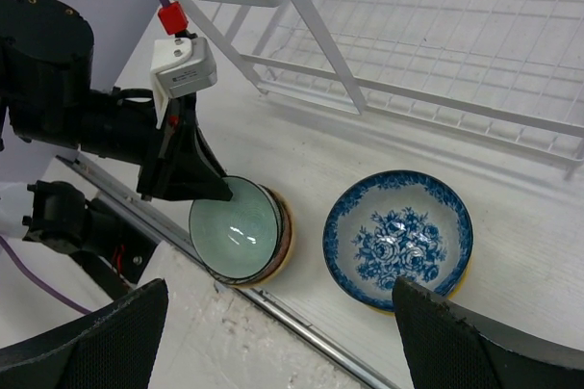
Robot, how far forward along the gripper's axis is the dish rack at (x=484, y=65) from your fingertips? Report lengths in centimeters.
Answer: 31.6 centimeters ahead.
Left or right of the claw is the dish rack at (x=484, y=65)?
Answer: Right, as far as I can tell.
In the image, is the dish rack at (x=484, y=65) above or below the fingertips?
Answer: In the image, the dish rack at (x=484, y=65) is above the fingertips.
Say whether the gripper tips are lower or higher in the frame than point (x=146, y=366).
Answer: In the frame, the gripper tips appear higher than point (x=146, y=366).
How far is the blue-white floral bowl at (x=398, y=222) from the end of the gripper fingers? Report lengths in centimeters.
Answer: About 22.1 centimeters from the blue-white floral bowl at (x=398, y=222).
